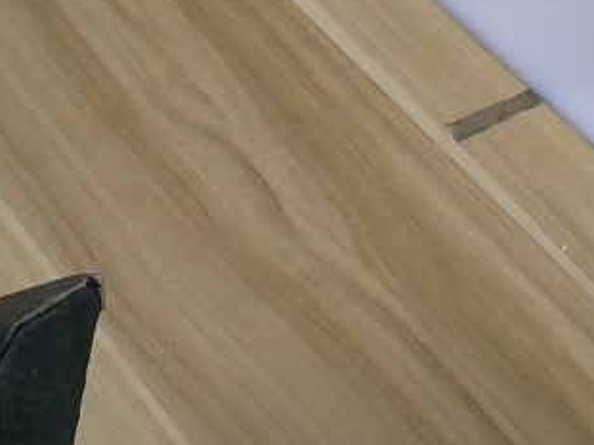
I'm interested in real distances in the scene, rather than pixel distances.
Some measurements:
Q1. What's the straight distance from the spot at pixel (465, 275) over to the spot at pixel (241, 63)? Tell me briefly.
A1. Just about 120 mm.

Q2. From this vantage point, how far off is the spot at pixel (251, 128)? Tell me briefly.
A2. About 286 mm.

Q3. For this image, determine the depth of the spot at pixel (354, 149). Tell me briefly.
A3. 289 mm or so.

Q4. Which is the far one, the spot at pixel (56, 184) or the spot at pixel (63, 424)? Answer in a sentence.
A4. That would be the spot at pixel (56, 184).

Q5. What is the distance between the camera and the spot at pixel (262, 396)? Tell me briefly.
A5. Maybe 247 mm.

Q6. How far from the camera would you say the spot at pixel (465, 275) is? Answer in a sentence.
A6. It's roughly 275 mm from the lens.

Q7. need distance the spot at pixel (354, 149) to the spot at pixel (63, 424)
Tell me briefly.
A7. Around 214 mm.

